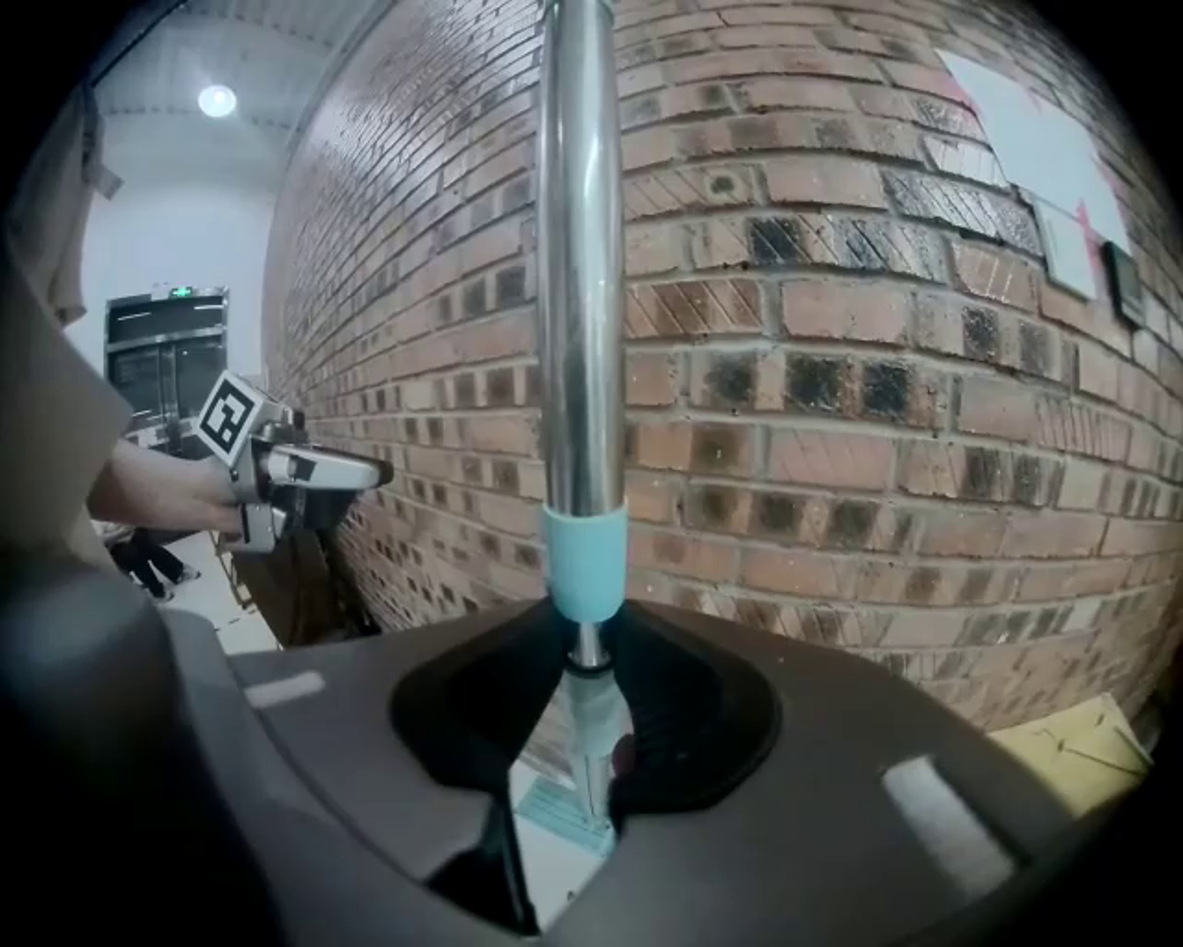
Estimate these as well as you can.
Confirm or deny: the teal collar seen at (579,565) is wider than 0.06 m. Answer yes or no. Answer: no
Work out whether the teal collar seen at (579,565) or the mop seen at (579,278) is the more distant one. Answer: I think the teal collar.
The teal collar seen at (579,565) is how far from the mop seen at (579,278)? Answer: Looks like 8 cm.
